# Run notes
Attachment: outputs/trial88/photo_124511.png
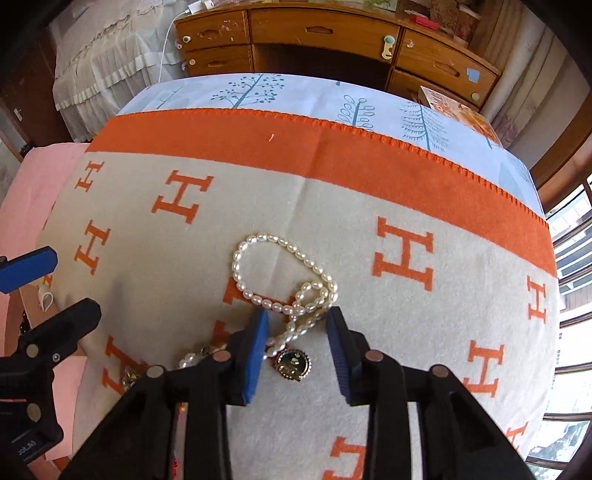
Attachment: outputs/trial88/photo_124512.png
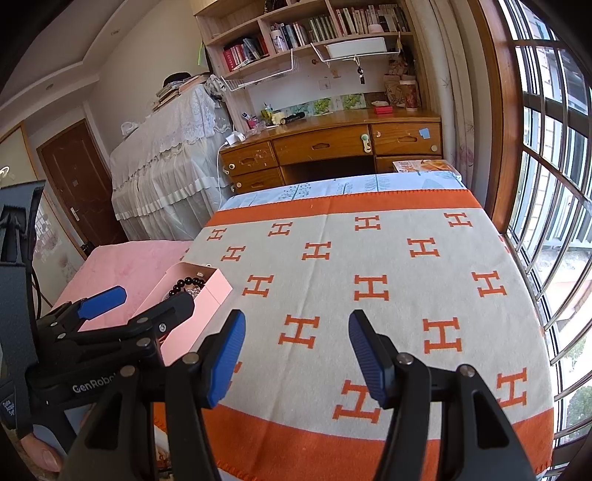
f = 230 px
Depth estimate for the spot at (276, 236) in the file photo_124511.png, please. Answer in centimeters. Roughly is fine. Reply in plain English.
Looks like 14 cm.
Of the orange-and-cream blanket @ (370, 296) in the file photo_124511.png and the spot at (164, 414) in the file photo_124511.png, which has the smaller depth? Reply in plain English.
I'd say the spot at (164, 414) in the file photo_124511.png.
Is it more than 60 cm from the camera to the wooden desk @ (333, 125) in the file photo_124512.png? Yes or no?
yes
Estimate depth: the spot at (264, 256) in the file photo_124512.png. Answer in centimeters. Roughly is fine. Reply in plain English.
Roughly 41 cm.
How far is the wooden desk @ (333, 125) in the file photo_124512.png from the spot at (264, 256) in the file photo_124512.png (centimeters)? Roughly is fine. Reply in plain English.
Somewhere around 81 cm.
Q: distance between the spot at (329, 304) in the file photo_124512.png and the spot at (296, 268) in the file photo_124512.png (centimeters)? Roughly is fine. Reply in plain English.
Estimated: 9 cm.
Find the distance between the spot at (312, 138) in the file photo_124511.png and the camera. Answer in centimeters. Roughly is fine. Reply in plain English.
Maybe 18 cm.
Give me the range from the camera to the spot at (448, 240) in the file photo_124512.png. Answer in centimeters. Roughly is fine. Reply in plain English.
Maybe 30 cm.
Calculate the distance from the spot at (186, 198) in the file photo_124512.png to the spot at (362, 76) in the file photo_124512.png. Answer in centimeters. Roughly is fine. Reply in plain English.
Roughly 131 cm in a straight line.
